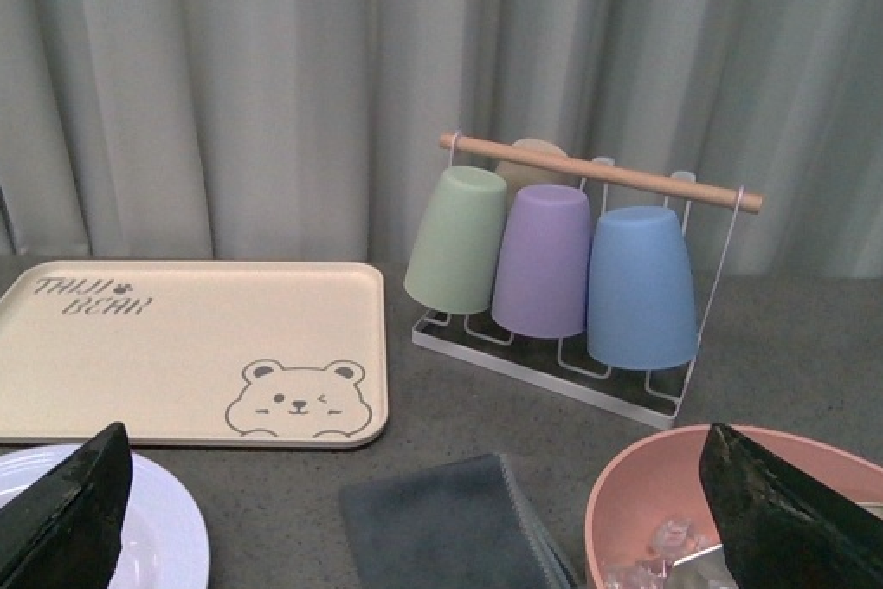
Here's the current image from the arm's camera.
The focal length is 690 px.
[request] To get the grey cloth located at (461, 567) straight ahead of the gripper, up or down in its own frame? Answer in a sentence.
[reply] To aim directly at the grey cloth located at (461, 567), the end effector must shift, in its own frame, down.
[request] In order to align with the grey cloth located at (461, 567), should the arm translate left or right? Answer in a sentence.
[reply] The side of the gripper that the grey cloth located at (461, 567) is on is the right.
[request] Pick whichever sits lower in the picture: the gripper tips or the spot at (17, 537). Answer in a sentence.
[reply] The spot at (17, 537) is lower in the picture.
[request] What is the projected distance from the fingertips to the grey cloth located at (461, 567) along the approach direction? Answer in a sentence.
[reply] The grey cloth located at (461, 567) lies ahead of the gripper tips, along the gripper axis, by 0.201 m.
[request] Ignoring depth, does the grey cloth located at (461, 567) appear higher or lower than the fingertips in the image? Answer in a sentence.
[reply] In the image, the grey cloth located at (461, 567) appears lower than the fingertips.
